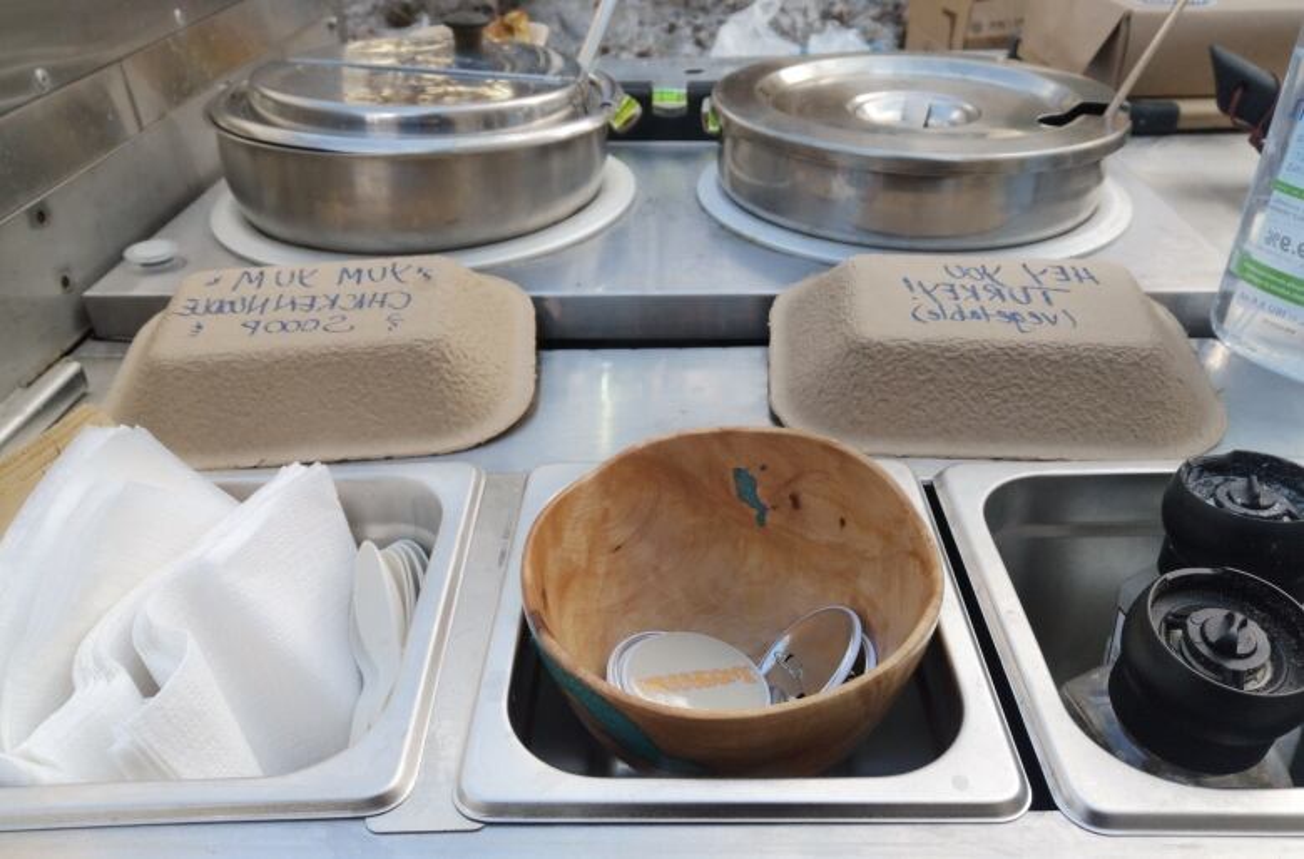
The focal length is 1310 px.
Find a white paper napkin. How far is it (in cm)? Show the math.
Pixel: (253, 639)
Edge pixels: (186, 772), (330, 478)
Size in pixels = √((330 − 186)² + (772 − 478)²) = 327 px
Physical size ≈ 11.1 cm
Depth = focal length × physical size ÷ size in pixels = 1310 × 11.1 ÷ 327 = 44.5 cm
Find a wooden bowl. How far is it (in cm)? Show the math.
Pixel: (729, 587)
Edge pixels: (525, 597), (940, 577)
Size in pixels = √((940 − 525)² + (597 − 577)²) = 415 px
Physical size ≈ 15.4 cm
Depth = focal length × physical size ÷ size in pixels = 1310 × 15.4 ÷ 415 = 48.6 cm
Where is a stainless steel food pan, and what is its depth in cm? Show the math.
Pixel: (873, 784)
Edge pixels: (472, 724), (1013, 754)
Size in pixels = √((1013 − 472)² + (754 − 724)²) = 542 px
Physical size ≈ 17.3 cm
Depth = focal length × physical size ÷ size in pixels = 1310 × 17.3 ÷ 542 = 41.8 cm
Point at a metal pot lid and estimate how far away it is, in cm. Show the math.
Pixel: (923, 111)
Edge pixels: (713, 97), (1127, 124)
Size in pixels = √((1127 − 713)² + (124 − 97)²) = 415 px
Physical size ≈ 24.5 cm
Depth = focal length × physical size ÷ size in pixels = 1310 × 24.5 ÷ 415 = 77.3 cm
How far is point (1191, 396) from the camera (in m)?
0.562
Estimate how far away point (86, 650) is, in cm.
42.1
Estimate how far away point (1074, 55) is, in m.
0.895
